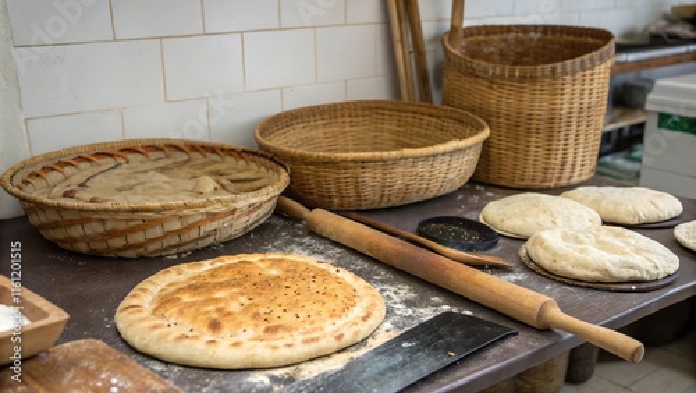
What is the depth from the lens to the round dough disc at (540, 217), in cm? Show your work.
Opposite edges: (485, 224), (586, 206)
Physical size across the line of sight ≈ 23.9 cm
Apparent size = sqrt((586 - 485)^2 + (224 - 206)^2) = 103 px
Focal length ≈ 650 px
Depth = focal length * physical size / apparent size = 650 * 23.9 / 103 = 150.8 cm
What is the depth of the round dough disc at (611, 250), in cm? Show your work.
Opposite edges: (527, 254), (675, 254)
Physical size across the line of sight ≈ 28.8 cm
Apparent size = 675 - 527 = 148 px
Depth = focal length * physical size / apparent size = 650 * 28.8 / 148 = 126.5 cm
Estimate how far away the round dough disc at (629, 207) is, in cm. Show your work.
Opposite edges: (560, 196), (678, 199)
Physical size across the line of sight ≈ 28.3 cm
Apparent size = sqrt((678 - 560)^2 + (199 - 196)^2) = 118 px
Depth = focal length * physical size / apparent size = 650 * 28.3 / 118 = 155.9 cm
